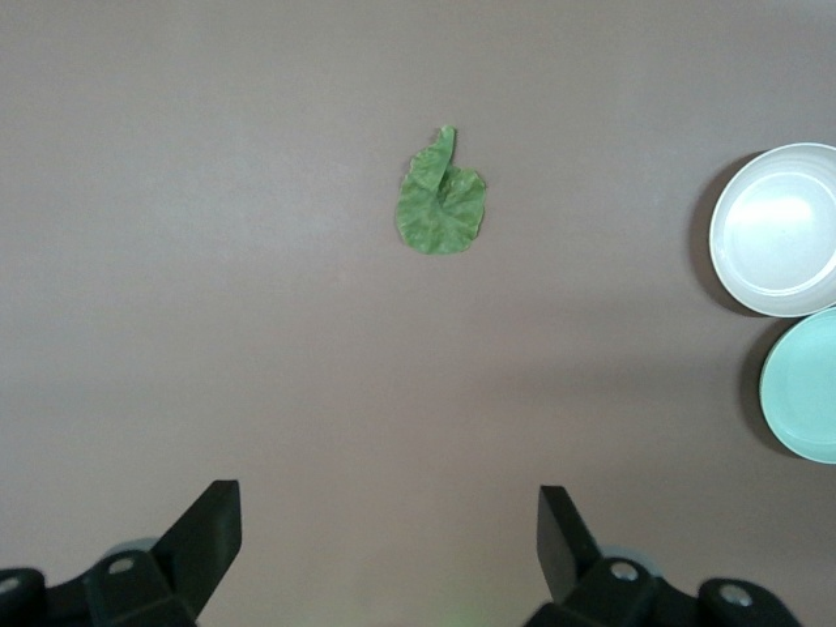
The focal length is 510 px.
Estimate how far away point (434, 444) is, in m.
0.654
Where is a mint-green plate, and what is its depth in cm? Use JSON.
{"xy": [800, 369], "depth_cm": 61.6}
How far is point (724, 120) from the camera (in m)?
0.588
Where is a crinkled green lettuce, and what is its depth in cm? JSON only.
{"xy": [439, 214], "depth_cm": 60.6}
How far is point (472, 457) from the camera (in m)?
0.655
